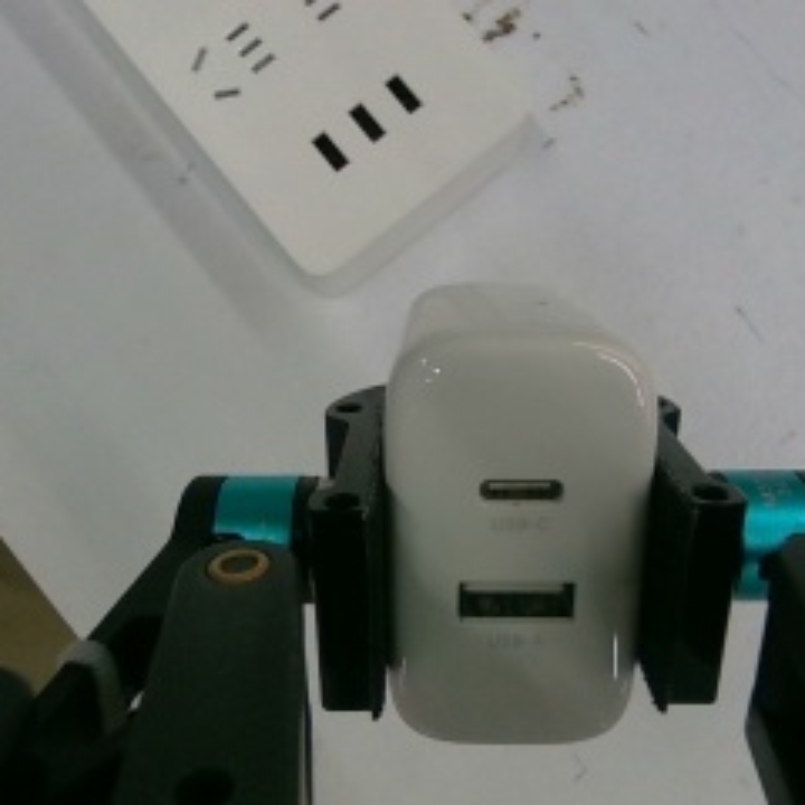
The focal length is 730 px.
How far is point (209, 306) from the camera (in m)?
0.242
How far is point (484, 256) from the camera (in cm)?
24.3
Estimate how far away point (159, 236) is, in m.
0.244
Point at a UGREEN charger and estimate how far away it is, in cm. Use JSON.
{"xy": [521, 404], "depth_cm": 8.1}
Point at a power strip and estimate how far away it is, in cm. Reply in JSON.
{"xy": [347, 105], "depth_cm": 21.6}
